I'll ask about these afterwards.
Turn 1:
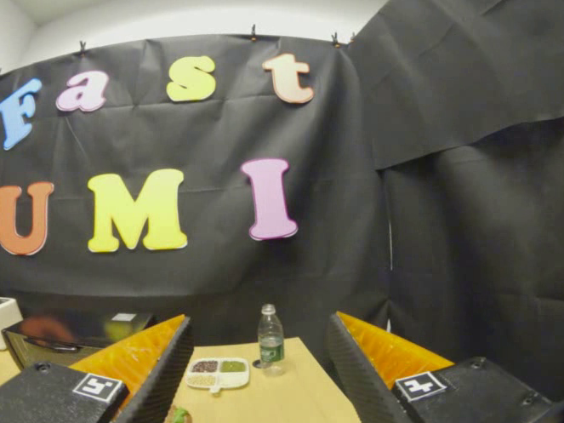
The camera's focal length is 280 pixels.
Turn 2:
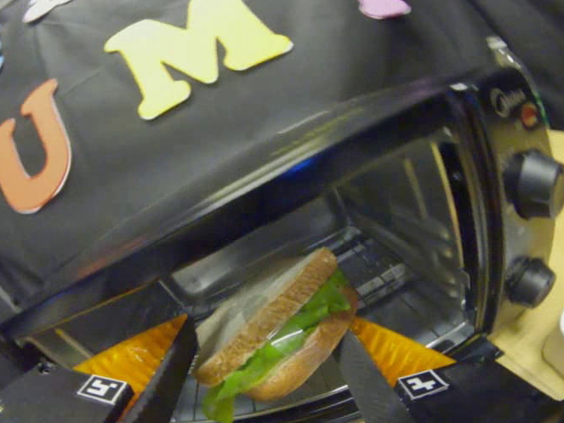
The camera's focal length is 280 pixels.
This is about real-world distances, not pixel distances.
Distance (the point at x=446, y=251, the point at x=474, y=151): 80 millimeters.
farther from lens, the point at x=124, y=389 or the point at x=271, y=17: The point at x=271, y=17.
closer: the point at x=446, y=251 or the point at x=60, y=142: The point at x=446, y=251.
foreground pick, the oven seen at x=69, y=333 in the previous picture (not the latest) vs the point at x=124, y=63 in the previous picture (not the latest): The oven seen at x=69, y=333 in the previous picture (not the latest).
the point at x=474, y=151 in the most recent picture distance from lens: 87 millimeters.
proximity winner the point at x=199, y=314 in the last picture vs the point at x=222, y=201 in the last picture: The point at x=222, y=201 in the last picture.
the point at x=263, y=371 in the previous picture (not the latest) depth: 575 millimeters.
